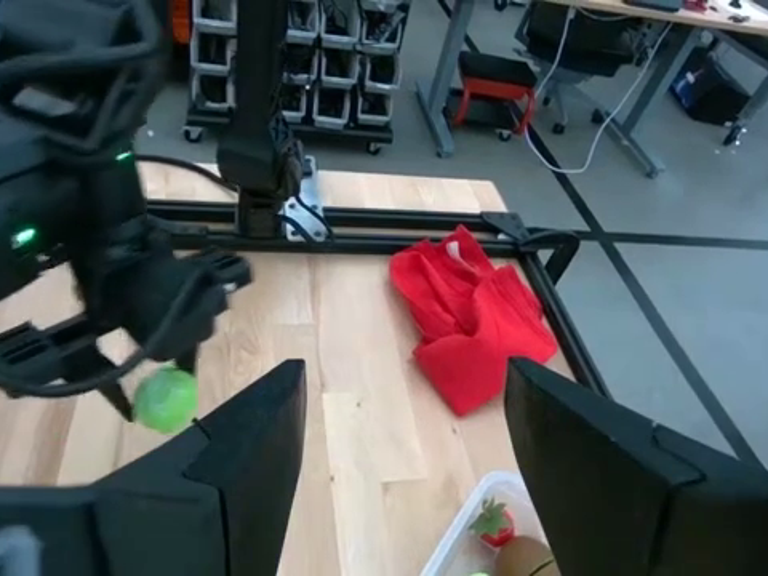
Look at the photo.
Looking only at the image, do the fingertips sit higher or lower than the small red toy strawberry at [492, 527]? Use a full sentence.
In the image, the fingertips appear higher than the small red toy strawberry at [492, 527].

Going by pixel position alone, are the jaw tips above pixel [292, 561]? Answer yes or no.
Yes.

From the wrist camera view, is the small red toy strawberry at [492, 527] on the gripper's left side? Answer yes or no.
No

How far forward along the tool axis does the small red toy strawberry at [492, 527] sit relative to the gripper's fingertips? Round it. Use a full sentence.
In the gripper's forward direction, the gap from the tips to the small red toy strawberry at [492, 527] measures 25 cm.

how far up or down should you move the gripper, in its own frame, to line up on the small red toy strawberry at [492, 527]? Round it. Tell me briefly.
You'd move 29 cm down.

